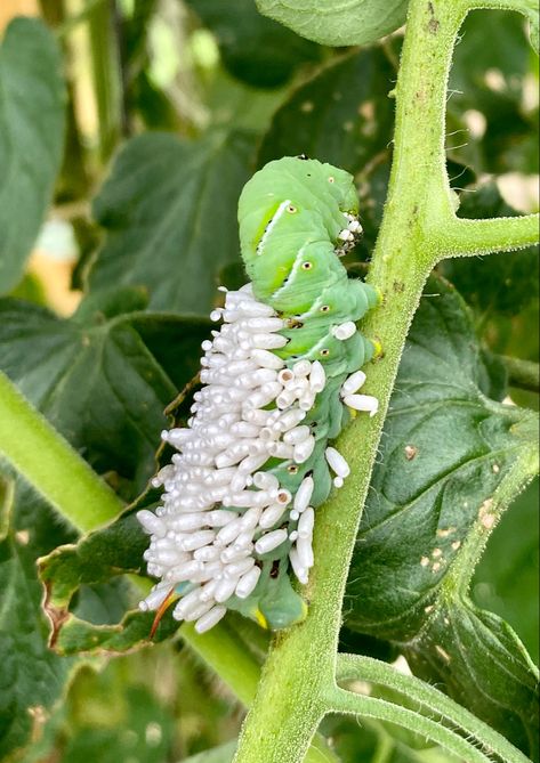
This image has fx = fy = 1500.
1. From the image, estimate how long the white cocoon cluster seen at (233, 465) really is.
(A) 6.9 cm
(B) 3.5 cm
(B) 3.5 cm
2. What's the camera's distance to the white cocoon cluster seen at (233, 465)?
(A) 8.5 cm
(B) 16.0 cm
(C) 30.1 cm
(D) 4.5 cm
(B) 16.0 cm
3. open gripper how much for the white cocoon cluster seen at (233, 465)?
1.9 cm
